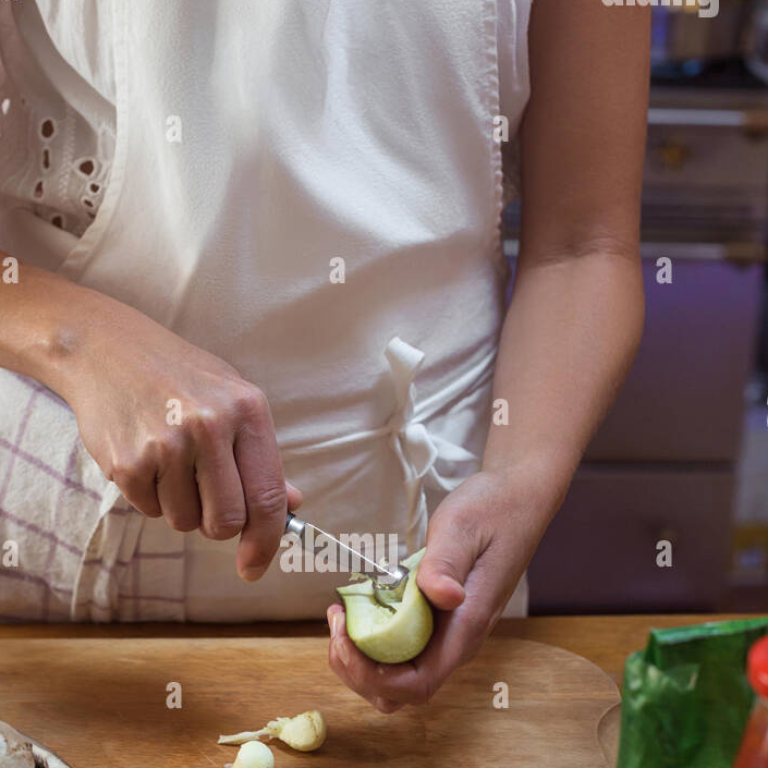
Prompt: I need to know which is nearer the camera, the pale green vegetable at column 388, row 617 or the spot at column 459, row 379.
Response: The pale green vegetable at column 388, row 617

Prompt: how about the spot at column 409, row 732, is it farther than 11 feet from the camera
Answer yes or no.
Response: No

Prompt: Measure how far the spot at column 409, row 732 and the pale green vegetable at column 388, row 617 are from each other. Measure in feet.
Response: 0.3 feet

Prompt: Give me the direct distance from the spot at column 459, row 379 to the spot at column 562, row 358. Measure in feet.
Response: 0.3 feet

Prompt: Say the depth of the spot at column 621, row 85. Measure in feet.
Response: 4.7 feet

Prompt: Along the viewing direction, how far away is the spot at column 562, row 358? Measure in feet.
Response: 4.7 feet

